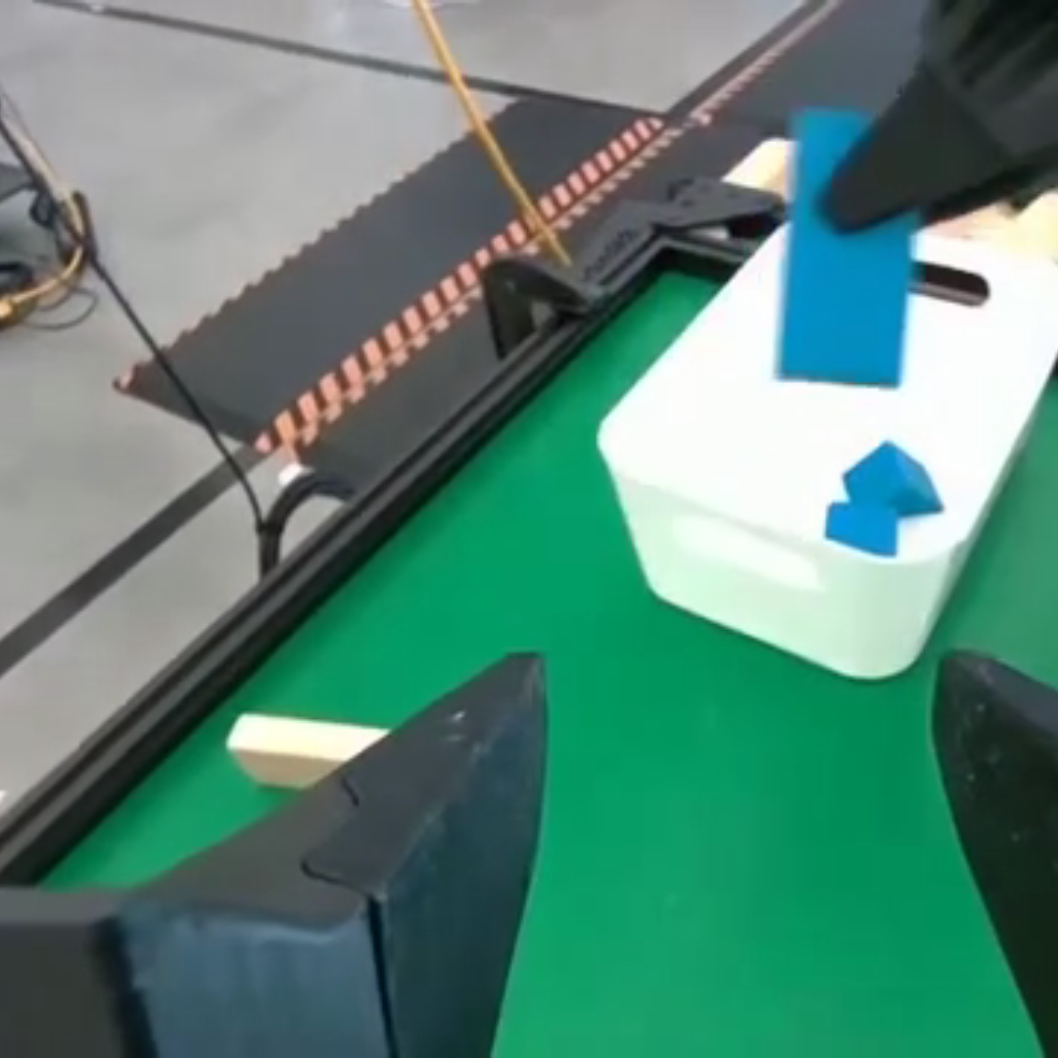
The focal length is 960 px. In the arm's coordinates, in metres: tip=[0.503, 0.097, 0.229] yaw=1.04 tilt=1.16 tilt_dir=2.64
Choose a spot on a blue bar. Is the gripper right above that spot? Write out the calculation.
Blue bar: pixel (841, 248)
Spot straight below the gripper: below the image
Offset right in the image ≈ 0.033 m
Offset up in the image ≈ 0.139 m
Image right, in the arm's axes = (cos(yaw), sin(yaw)) = (cos(1.04), sin(1.04)) = (0.506, 0.862)
Image up, in the arm's axes = (-sin(yaw), cos(yaw)) = (-0.862, 0.506)
Move = offset right · image right + offset up · image up = 0.033 · (0.506, 0.862) + 0.139 · (-0.862, 0.506) = (-0.103, 0.099) m
Goal = tip + move = (0.503, 0.097) + (-0.103, 0.099) = (0.400, 0.196) m
Distance to move = √((-0.103)² + 0.099²) = 0.143 m
Lined up (within 0.02 m)? 0.143 ≥ 0.02, so no
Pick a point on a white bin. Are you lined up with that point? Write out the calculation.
White bin: pixel (777, 545)
Spot straight below the gripper: below the image
Offset right in the image ≈ 0.024 m
Offset up in the image ≈ 0.170 m
Image right, in the arm's axes = (cos(yaw), sin(yaw)) = (cos(1.04), sin(1.04)) = (0.506, 0.862)
Image up, in the arm's axes = (-sin(yaw), cos(yaw)) = (-0.862, 0.506)
Move = offset right · image right + offset up · image up = 0.024 · (0.506, 0.862) + 0.170 · (-0.862, 0.506) = (-0.134, 0.107) m
Goal = tip + move = (0.503, 0.097) + (-0.134, 0.107) = (0.369, 0.204) m
Distance to move = √((-0.134)² + 0.107²) = 0.171 m
Lined up (within 0.02 m)? 0.171 ≥ 0.02, so no
